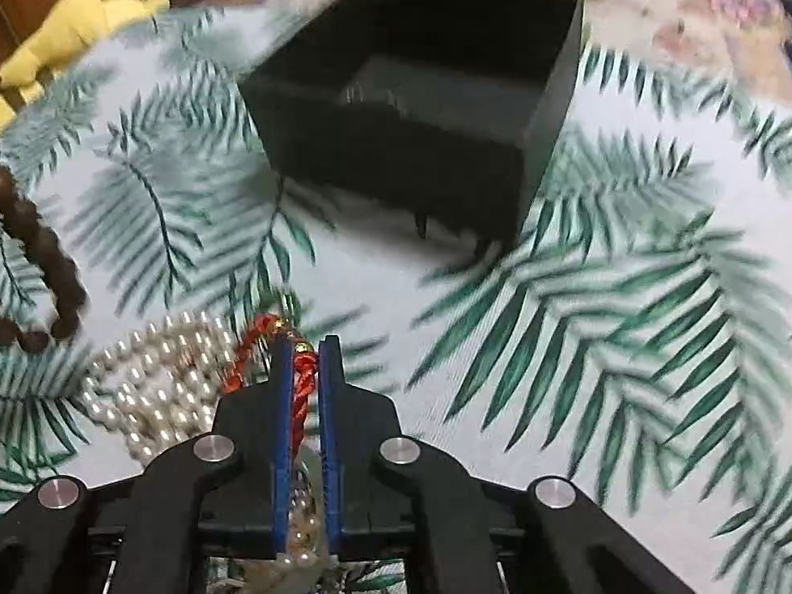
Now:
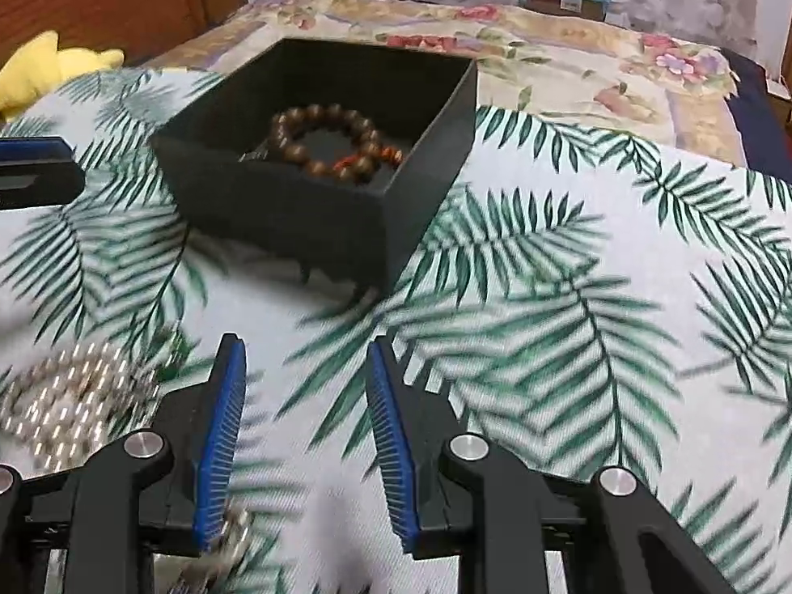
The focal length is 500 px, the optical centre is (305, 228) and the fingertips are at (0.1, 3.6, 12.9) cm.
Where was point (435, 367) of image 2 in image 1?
[570, 327]
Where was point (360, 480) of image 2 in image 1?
[503, 454]
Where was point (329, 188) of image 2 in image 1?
[454, 132]
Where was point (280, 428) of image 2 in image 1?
[413, 398]
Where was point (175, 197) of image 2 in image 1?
[265, 144]
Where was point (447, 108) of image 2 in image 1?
[565, 49]
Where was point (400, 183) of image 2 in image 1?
[536, 126]
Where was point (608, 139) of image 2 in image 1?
[703, 85]
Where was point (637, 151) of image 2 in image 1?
[732, 99]
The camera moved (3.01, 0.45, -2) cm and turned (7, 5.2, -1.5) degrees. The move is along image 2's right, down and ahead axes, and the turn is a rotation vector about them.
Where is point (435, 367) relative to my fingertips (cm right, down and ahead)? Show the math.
In image 1: (570, 327)
Lens distortion: too large to triangulate
Depth: about 18.5 cm
Right of the camera: about 5.1 cm
Down from the camera: about 5.4 cm
From the fingertips = (right, down, depth) - fingertips = (5.1, 5.4, 18.5) - (0.1, 3.6, 12.9) = (5.0, 1.8, 5.6) cm
Would the fingertips close on that exact spot? no
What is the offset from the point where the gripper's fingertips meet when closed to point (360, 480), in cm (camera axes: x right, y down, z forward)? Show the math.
In image 1: (503, 454)
Lens distortion: too large to triangulate
Depth: about 15.6 cm
Right of the camera: about 1.9 cm
Down from the camera: about 8.7 cm
From the fingertips = (right, down, depth) - fingertips = (1.9, 8.7, 15.6) - (0.1, 3.6, 12.9) = (1.8, 5.1, 2.7) cm
Would the fingertips close on that exact spot? no
